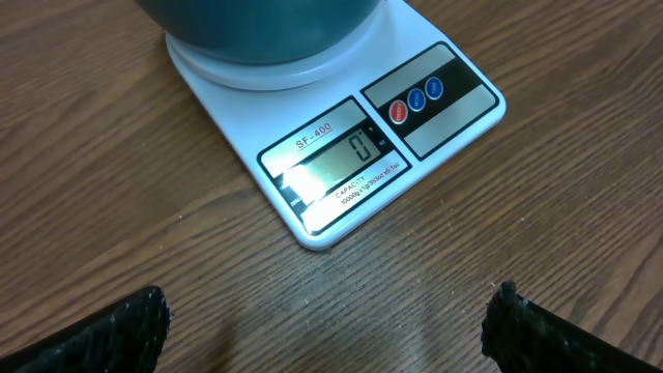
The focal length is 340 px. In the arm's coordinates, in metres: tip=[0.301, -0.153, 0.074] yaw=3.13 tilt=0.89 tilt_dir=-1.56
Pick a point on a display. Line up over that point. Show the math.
Display: pixel (334, 166)
Spot straight below the gripper: (335, 322)
Gap right in the image ≈ -0.001 m
Gap up in the image ≈ 0.078 m
Image right, in the arm's axes = (cos(yaw), sin(yaw)) = (cos(3.13), sin(3.13)) = (-1.000, 0.012)
Image up, in the arm's axes = (-sin(yaw), cos(yaw)) = (-0.012, -1.000)
Move = gap right × image right + gap up × image up = -0.001 × (-1.000, 0.012) + 0.078 × (-0.012, -1.000) = (0.000, -0.078) m
Goal = tip + move = (0.301, -0.153) + (0.000, -0.078) = (0.301, -0.231) m
Length of the move = √(0.000² + (-0.078)²) = 0.078 m
Lined up before moving (within 0.02 m)? 0.078 ≥ 0.02, so no
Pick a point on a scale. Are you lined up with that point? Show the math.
Scale: pixel (435, 98)
Spot straight below the gripper: (335, 322)
Gap right in the image ≈ 0.060 m
Gap up in the image ≈ 0.124 m
Image right, in the arm's axes = (cos(yaw), sin(yaw)) = (cos(3.13), sin(3.13)) = (-1.000, 0.012)
Image up, in the arm's axes = (-sin(yaw), cos(yaw)) = (-0.012, -1.000)
Move = gap right × image right + gap up × image up = 0.060 × (-1.000, 0.012) + 0.124 × (-0.012, -1.000) = (-0.061, -0.123) m
Goal = tip + move = (0.301, -0.153) + (-0.061, -0.123) = (0.240, -0.276) m
Length of the move = √((-0.061)² + (-0.123)²) = 0.137 m
Lined up (within 0.02 m)? 0.137 ≥ 0.02, so no
